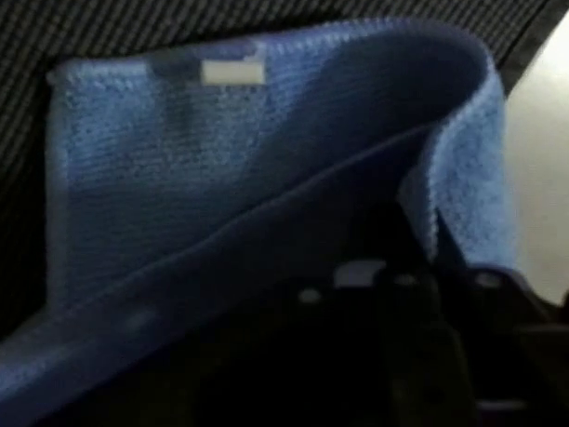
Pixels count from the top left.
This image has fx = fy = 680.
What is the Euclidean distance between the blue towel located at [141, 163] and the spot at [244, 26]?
4.3 cm
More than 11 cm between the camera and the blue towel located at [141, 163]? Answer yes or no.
yes
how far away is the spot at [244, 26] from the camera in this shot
17.1 cm
